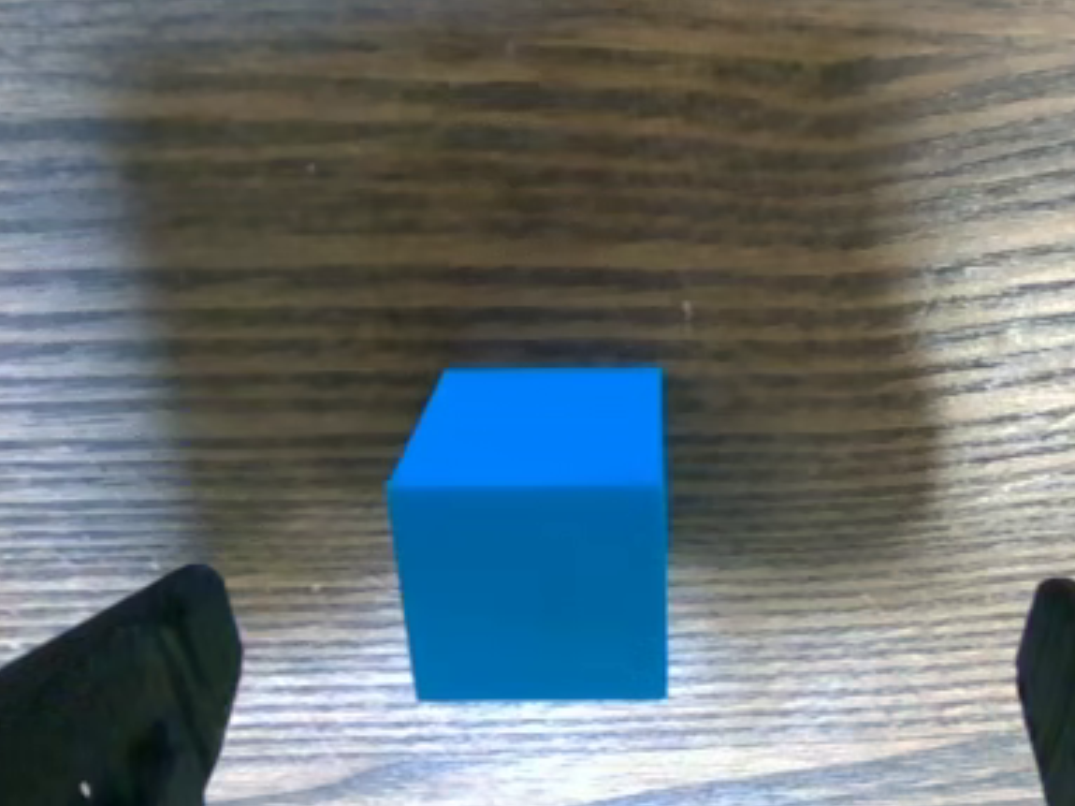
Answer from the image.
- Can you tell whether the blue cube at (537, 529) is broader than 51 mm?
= no
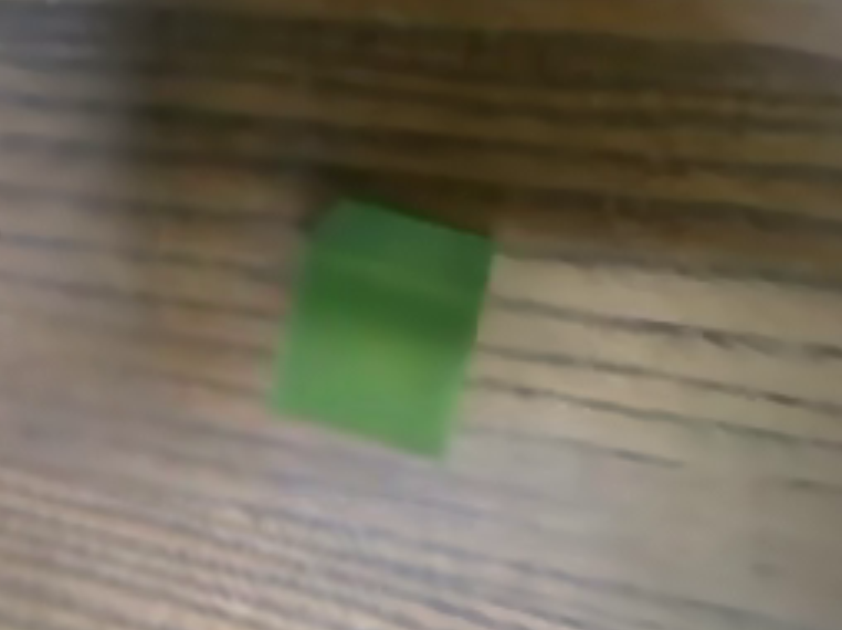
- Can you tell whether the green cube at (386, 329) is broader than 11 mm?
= yes
